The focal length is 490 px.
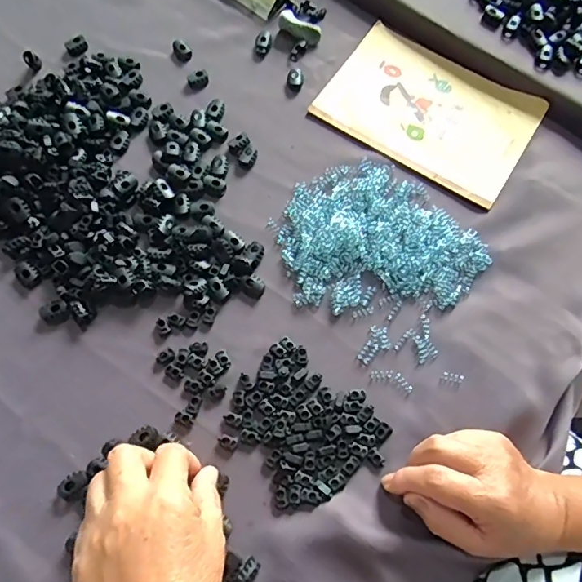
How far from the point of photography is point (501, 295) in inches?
16.91

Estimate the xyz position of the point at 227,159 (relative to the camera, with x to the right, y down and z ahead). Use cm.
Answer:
(-6.1, -12.8, 47.9)

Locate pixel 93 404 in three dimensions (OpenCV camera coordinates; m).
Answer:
(-0.158, 0.091, 0.407)

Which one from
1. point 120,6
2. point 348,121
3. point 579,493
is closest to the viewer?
point 579,493

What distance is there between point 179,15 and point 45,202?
262 millimetres

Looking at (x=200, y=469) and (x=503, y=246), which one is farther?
(x=503, y=246)

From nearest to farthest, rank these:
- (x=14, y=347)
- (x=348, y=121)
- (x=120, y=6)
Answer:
(x=14, y=347) < (x=348, y=121) < (x=120, y=6)

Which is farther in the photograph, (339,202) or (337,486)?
(339,202)

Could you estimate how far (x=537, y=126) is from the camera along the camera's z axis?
0.492 metres

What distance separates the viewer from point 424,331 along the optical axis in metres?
0.424

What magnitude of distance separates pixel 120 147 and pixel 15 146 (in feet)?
0.287

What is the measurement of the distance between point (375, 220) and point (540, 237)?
15.7 cm

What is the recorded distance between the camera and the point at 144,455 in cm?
34.4

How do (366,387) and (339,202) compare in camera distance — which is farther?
(339,202)

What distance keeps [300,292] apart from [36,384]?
22.8cm

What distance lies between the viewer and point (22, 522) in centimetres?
37.8

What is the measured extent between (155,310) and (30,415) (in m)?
0.124

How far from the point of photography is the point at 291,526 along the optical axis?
0.369 meters

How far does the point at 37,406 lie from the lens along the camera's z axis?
1.331 feet

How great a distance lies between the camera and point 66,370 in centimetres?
41.5

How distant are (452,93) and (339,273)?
0.800 feet

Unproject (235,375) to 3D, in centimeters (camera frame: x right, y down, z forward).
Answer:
(-4.5, 6.9, 41.0)

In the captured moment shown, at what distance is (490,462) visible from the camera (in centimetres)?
34.4
